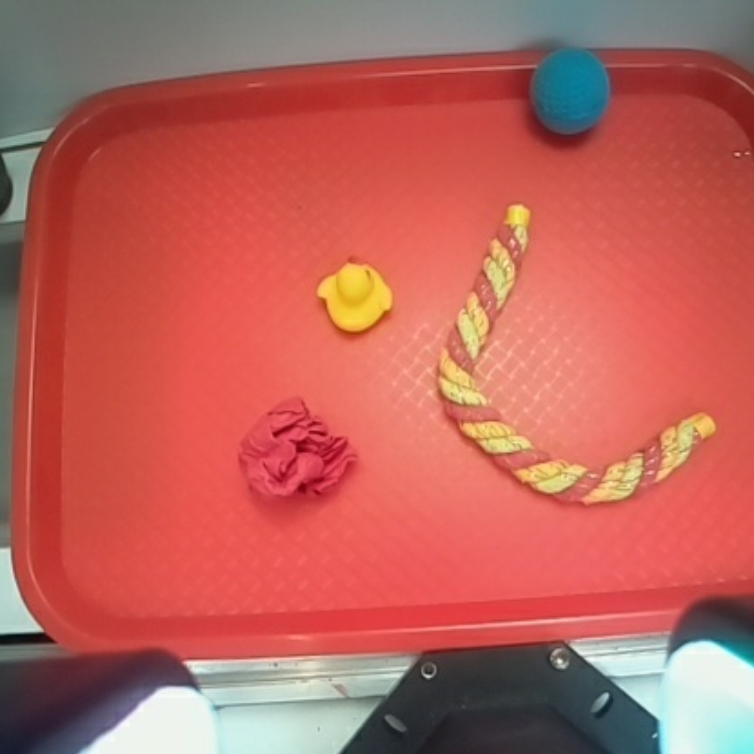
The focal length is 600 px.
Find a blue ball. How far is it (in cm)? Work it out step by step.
Location: (569, 86)
Edges: (570, 49), (570, 133)
Size in pixels = 133 - 49 = 84 px
True size ≈ 4.2 cm
Depth = focal length × true size / size in pixels = 600 × 4.2 / 84 = 30.0 cm
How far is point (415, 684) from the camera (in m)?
0.257
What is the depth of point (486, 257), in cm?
29.9
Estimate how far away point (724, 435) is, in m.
0.297
